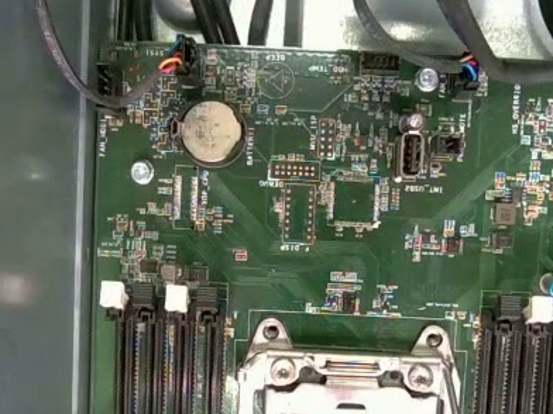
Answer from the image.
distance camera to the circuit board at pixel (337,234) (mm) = 189
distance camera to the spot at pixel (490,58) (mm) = 163
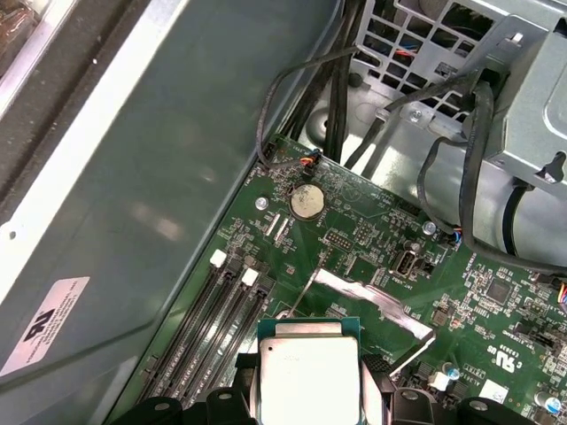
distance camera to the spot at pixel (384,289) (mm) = 205
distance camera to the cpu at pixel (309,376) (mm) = 148
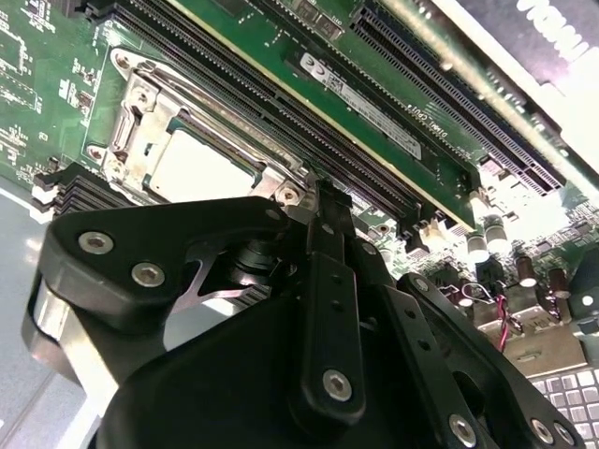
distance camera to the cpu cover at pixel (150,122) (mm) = 147
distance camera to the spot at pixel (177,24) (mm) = 121
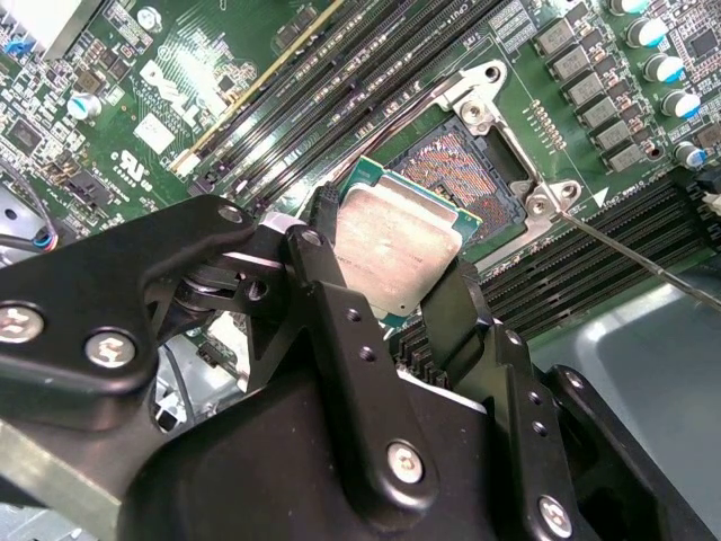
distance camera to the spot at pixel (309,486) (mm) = 62
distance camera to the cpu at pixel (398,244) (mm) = 147
